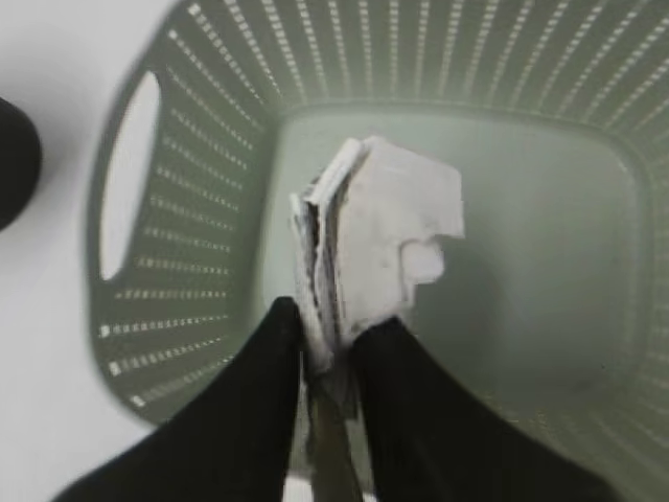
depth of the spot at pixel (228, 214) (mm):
228
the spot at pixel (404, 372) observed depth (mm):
85
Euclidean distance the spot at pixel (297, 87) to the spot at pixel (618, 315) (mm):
169
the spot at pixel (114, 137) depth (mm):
238
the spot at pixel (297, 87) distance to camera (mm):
234
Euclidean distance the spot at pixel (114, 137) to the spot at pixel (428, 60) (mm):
145
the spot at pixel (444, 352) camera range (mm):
218
